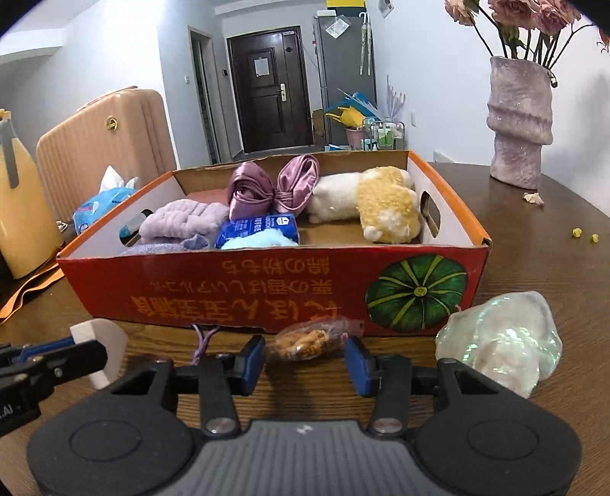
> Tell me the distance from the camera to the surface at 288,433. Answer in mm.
about 52 mm
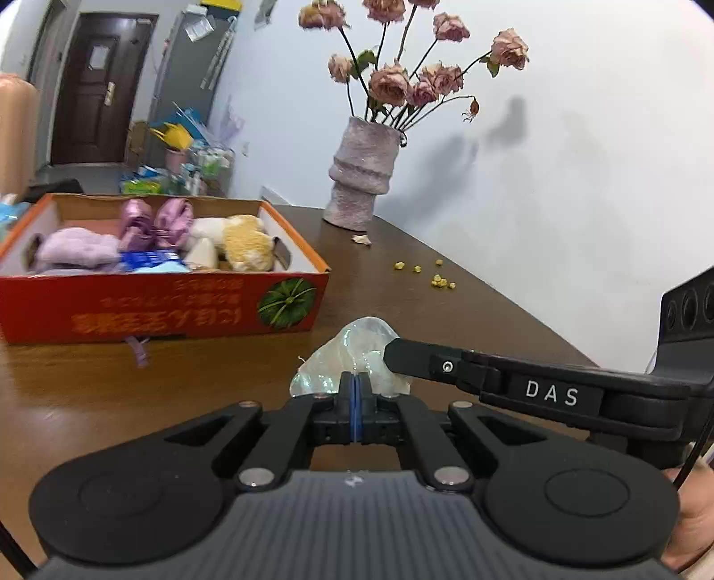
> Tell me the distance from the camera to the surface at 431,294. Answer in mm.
about 542 mm
